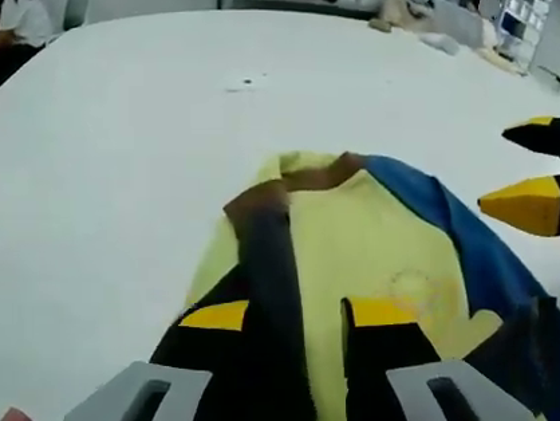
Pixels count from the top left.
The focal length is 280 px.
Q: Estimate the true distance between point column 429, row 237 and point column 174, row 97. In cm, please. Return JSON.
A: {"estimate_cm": 29.3}
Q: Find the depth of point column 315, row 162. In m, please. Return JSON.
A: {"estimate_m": 0.216}
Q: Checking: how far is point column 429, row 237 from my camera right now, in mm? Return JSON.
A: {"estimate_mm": 186}
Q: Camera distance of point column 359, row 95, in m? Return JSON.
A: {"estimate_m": 0.343}
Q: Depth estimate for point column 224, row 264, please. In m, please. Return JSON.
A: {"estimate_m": 0.153}
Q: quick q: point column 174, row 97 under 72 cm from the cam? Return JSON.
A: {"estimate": true}
